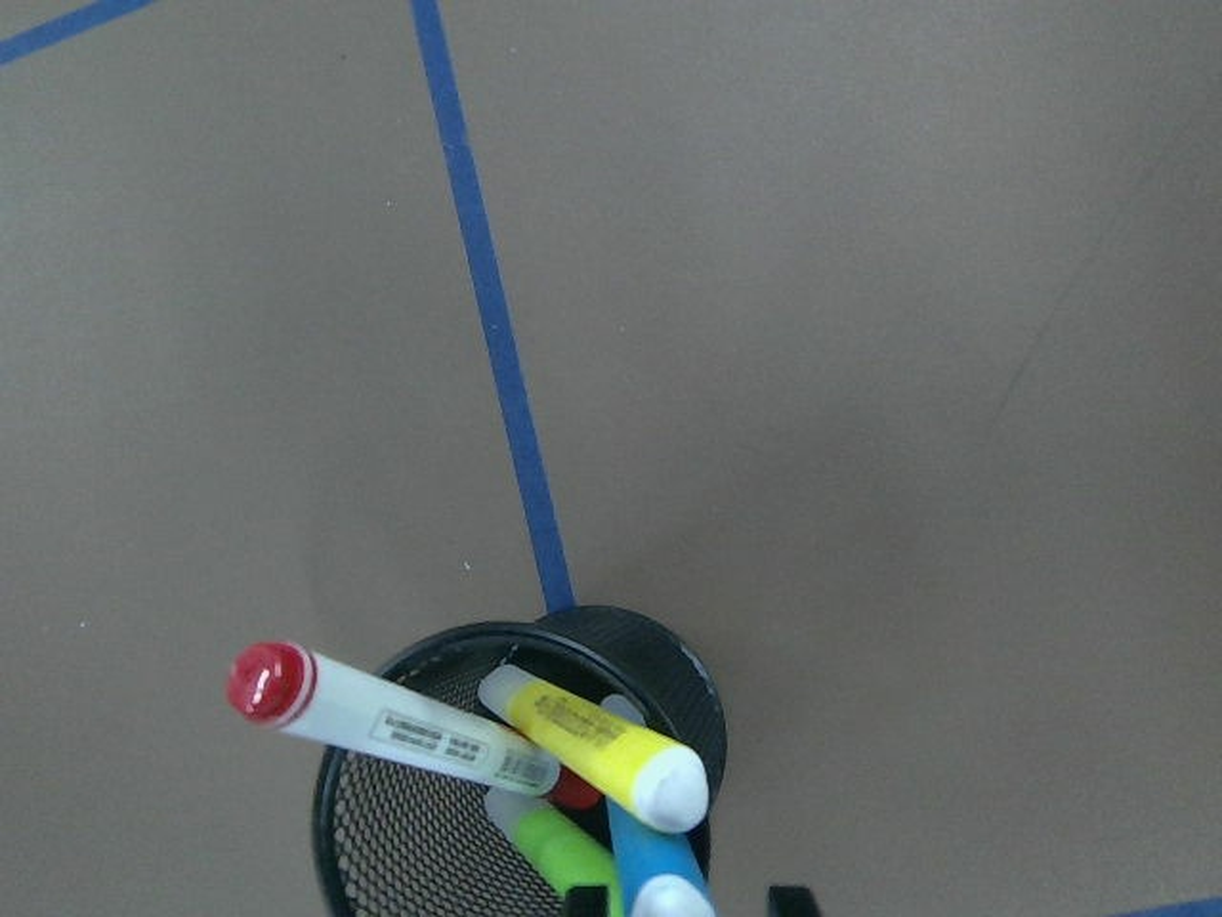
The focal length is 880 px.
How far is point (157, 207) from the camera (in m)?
0.33
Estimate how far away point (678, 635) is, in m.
0.28
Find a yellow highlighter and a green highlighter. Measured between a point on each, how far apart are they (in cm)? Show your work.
Yellow highlighter: at (642, 768), depth ~ 16.1 cm
Green highlighter: at (554, 845), depth ~ 22.0 cm
Gap in the image plane ~ 4.5 cm
Depth gap = 22.0 - 16.1 = 5.9 cm
Straight-line distance = sqrt(gap in the image plane**2 + depth gap**2) = sqrt(4.5**2 + 5.9**2) = 7.4 cm
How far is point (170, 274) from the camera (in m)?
0.33
